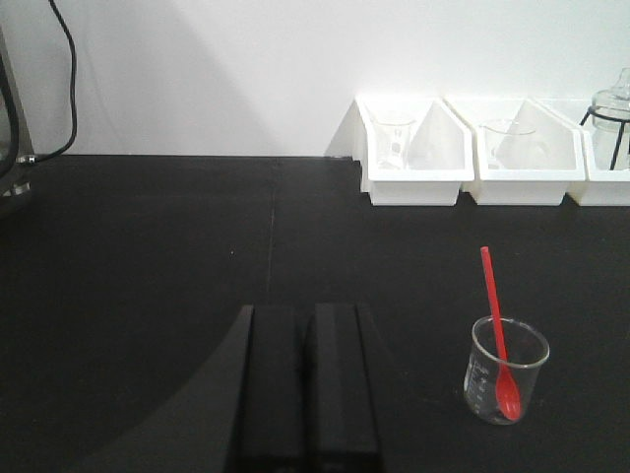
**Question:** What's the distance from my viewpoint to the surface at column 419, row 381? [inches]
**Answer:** 17.5

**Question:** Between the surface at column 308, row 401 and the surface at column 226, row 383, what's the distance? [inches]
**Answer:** 0.6

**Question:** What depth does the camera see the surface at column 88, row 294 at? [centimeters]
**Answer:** 55.1

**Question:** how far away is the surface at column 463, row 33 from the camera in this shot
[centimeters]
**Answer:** 82.8

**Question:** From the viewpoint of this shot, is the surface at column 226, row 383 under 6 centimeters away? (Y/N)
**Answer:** N

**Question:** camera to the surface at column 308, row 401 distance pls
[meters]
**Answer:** 0.085

